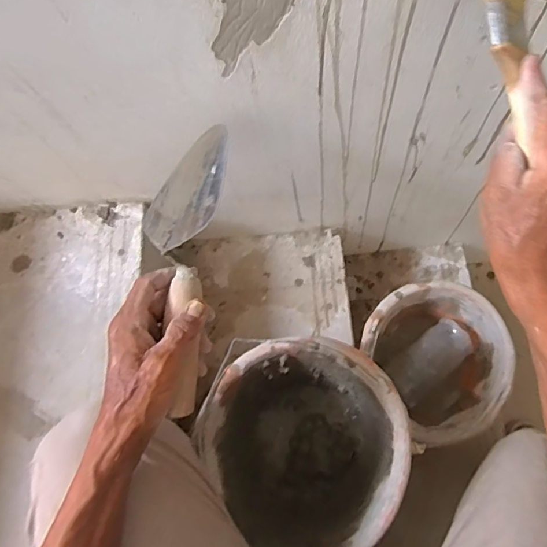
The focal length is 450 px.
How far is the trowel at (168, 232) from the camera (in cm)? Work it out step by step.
Endpoints: (209, 127), (172, 419)
Actual size: about 26.7 cm
Size in the image = sqrt((209 - 172)^2 + (419 - 127)^2) = 294 px
Depth = focal length * actual size / size in the image = 450 * 26.7 / 294 = 40.9 cm
